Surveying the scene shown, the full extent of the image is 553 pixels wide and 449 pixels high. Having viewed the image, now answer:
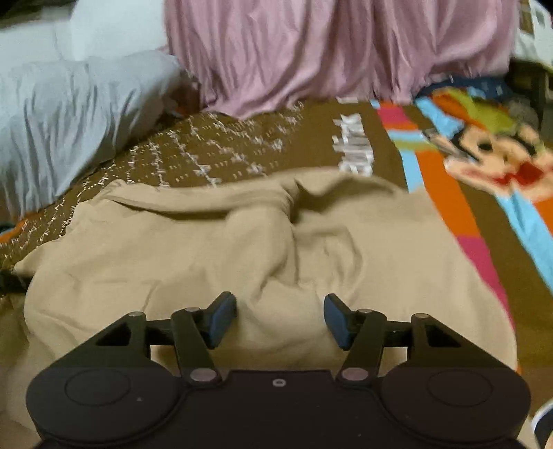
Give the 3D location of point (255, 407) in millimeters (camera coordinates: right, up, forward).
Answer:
(-5, -35, 45)

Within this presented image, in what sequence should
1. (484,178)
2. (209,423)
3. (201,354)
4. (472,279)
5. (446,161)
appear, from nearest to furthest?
1. (209,423)
2. (201,354)
3. (472,279)
4. (484,178)
5. (446,161)

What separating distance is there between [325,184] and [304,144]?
0.285 metres

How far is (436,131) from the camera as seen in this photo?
523mm

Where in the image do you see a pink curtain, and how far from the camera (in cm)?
(311,48), 73.9 cm

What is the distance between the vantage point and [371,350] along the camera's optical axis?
0.068 meters

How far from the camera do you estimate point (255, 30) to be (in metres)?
0.686

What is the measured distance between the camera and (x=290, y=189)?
21.8cm

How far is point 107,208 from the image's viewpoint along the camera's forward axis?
0.802ft

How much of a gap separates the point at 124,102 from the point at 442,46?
4.095 ft

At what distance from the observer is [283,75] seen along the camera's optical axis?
734 mm

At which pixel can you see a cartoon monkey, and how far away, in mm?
(490, 152), 390 mm

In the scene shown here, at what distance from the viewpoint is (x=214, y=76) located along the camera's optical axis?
3.153ft

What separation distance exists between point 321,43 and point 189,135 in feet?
1.940

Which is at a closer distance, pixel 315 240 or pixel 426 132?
pixel 315 240

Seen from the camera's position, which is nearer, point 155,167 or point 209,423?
point 209,423

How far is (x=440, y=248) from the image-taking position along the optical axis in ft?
0.651

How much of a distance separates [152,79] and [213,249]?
2.643ft

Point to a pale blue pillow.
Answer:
(69,110)

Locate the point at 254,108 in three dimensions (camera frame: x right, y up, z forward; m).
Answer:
(-0.078, 0.404, 0.731)
